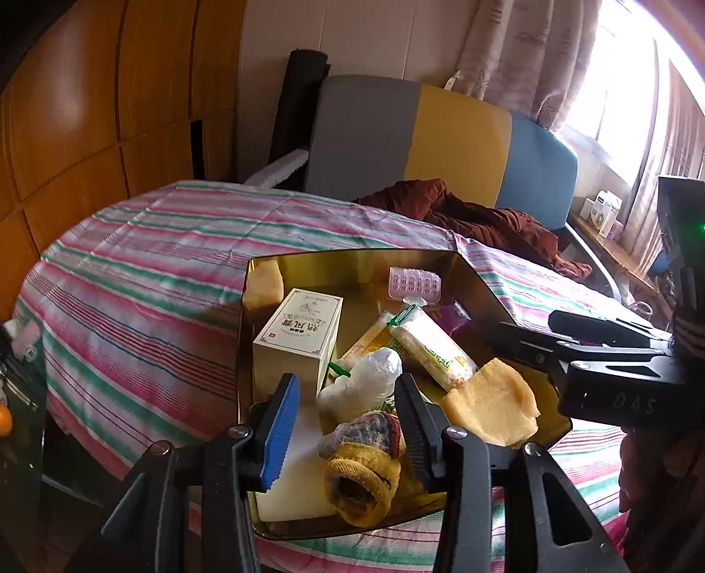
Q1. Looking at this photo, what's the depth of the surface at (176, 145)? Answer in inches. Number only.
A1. 30.0

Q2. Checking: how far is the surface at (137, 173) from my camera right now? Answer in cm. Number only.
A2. 62.8

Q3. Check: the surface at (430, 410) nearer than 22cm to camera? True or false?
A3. True.

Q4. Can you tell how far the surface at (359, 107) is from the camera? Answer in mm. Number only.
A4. 821

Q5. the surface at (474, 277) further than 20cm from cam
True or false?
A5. True.

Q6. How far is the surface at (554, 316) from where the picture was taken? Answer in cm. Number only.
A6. 17.1

